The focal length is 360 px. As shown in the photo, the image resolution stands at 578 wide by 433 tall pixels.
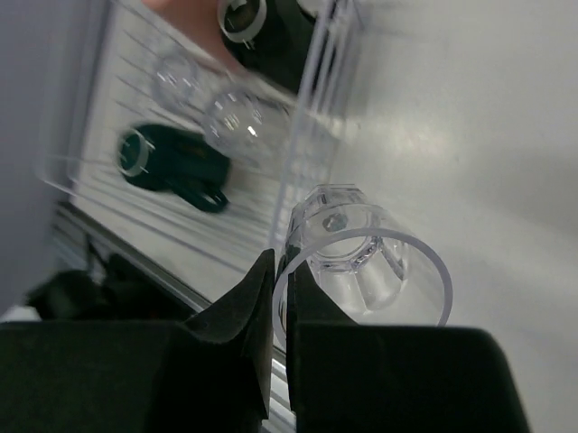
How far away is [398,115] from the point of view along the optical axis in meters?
0.367

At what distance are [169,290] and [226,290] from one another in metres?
0.102

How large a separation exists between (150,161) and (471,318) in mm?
347

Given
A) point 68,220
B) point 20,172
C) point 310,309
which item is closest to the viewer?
point 310,309

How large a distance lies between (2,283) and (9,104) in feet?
1.090

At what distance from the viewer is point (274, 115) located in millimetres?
339

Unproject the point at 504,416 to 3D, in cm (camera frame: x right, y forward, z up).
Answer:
(1.7, 2.9, -1.7)

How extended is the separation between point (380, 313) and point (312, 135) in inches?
8.33

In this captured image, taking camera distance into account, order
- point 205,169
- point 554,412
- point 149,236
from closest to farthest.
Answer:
1. point 554,412
2. point 205,169
3. point 149,236

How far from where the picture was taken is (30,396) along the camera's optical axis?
0.030 meters

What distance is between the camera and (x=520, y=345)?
31.3 cm

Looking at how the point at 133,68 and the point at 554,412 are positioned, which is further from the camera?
the point at 133,68

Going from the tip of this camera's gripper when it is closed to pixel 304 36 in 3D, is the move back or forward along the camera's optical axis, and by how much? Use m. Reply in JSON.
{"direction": "forward", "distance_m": 0.170}

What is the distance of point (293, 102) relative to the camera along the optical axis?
16.91 inches

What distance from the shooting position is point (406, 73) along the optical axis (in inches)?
14.27

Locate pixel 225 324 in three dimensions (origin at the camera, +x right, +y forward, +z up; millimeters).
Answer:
(-15, 74, -23)

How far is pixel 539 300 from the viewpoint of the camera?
0.306m

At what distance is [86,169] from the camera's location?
2.131 feet

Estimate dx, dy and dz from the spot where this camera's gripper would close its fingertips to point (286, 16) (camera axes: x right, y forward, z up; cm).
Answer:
(-0.3, 14.9, 18.6)

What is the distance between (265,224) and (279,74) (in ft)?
0.605

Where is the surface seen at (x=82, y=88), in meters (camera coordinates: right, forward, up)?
(-0.386, 0.634, 0.228)

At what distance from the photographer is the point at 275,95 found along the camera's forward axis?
44.4 centimetres

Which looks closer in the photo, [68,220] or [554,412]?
[554,412]

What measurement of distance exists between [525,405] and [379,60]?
35.9 cm

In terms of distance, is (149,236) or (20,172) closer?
(149,236)

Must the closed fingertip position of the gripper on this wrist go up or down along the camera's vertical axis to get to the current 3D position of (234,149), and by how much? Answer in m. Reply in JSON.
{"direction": "up", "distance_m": 0.080}

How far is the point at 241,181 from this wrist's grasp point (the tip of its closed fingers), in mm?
332
